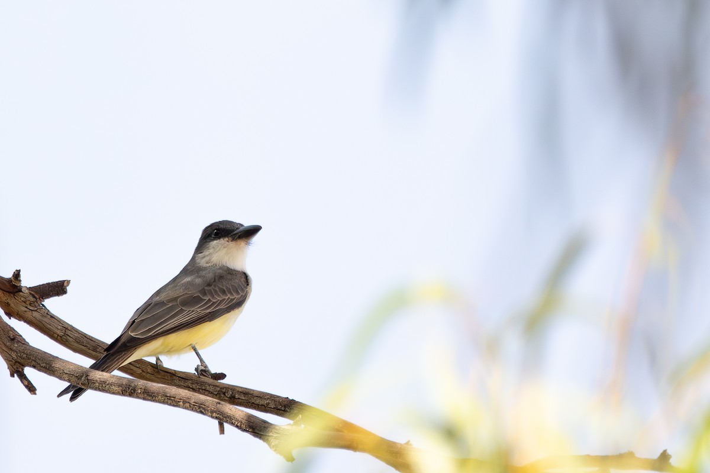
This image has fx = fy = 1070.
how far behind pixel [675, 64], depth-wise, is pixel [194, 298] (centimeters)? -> Around 44.7 cm deeper.
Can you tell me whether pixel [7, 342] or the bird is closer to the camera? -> Pixel [7, 342], it seems.
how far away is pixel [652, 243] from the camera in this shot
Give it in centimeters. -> Close to 43.0 cm.
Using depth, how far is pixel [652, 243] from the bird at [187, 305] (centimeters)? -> Roughly 50.6 cm in a straight line.
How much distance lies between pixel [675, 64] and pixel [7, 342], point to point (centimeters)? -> 44.8 cm or so.
